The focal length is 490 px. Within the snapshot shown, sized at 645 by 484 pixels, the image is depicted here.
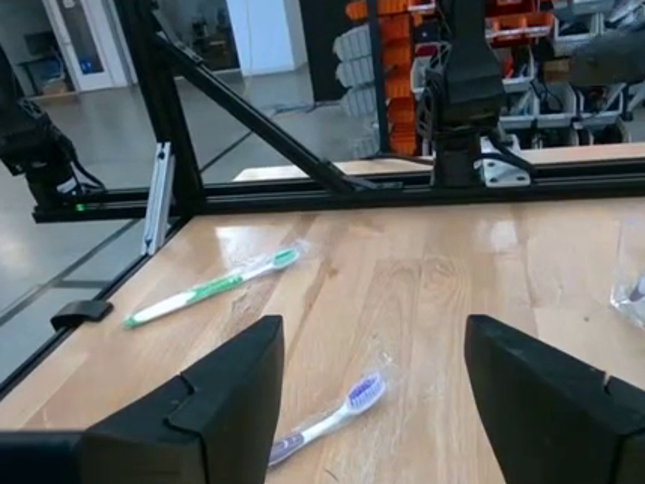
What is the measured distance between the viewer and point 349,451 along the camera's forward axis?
0.30 metres

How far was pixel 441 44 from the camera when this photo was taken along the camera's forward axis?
530mm

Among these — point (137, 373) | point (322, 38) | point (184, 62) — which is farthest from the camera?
point (322, 38)

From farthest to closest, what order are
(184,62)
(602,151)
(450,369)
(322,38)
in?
(322,38), (602,151), (184,62), (450,369)

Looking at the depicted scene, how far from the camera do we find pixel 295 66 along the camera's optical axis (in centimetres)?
509.5

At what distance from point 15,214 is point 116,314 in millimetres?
3407

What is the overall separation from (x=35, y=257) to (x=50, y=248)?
3.88 inches

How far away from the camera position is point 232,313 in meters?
0.46

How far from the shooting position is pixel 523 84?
1956mm

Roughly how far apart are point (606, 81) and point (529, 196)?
1.120ft

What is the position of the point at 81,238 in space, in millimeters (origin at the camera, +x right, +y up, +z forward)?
(-1388, 21, 2800)

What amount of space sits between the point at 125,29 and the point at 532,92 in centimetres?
180.2

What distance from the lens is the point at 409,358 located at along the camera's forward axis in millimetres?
366

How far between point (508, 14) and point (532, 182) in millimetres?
1672

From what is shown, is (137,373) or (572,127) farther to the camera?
(572,127)

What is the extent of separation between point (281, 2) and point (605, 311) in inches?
198.06

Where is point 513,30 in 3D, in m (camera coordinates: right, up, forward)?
(0.750, 0.829, 1.903)

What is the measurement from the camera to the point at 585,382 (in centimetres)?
7.1

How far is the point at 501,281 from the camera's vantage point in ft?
1.43

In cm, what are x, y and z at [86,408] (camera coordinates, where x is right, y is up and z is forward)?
(-18.2, -12.8, 37.1)

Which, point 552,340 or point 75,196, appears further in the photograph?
point 75,196

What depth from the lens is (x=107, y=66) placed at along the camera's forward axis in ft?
16.36

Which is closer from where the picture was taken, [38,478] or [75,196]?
[38,478]
